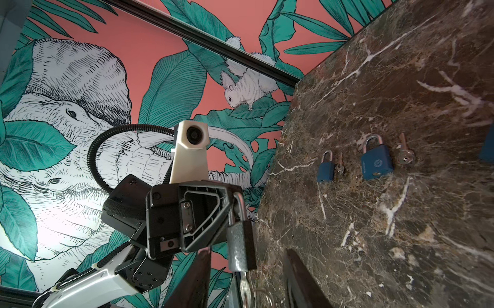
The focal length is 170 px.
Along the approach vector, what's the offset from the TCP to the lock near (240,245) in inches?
Only counting the approach direction, the lock near (240,245) is forward of the fingertip plane by 0.6 in.

